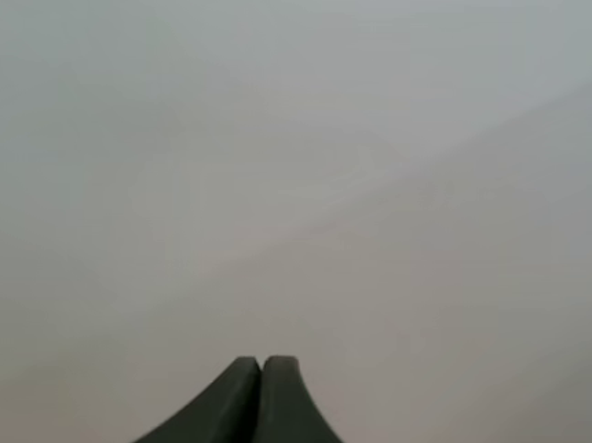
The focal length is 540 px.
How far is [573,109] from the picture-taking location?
318 millimetres

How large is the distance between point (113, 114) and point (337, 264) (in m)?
0.181

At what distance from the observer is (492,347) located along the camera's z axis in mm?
441

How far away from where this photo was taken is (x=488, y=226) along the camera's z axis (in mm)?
369

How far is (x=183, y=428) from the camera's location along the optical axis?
0.256 ft

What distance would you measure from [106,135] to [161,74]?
0.055m

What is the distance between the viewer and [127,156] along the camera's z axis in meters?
0.342

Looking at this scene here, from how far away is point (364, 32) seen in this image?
0.964 ft

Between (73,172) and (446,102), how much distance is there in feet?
0.782

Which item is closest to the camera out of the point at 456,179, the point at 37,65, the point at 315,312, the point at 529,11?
the point at 529,11

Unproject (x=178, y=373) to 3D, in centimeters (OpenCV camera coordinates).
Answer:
(-10.1, 13.2, 46.4)

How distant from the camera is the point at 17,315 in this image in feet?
1.398

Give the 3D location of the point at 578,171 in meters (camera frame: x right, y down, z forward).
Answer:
(0.188, -0.033, 0.343)

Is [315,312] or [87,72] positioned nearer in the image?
[87,72]

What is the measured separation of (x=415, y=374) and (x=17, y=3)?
0.394m

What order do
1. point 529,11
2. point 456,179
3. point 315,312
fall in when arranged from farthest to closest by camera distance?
point 315,312 → point 456,179 → point 529,11

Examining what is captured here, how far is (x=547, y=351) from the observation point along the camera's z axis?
0.443 meters

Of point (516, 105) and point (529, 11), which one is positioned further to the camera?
point (516, 105)

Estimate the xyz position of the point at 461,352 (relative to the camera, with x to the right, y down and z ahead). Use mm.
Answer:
(141, 112, 445)

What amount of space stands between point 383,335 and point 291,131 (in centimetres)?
19.6

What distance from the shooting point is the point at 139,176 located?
0.351 meters

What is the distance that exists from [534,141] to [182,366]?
330 millimetres

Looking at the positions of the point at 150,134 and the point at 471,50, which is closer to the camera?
the point at 471,50
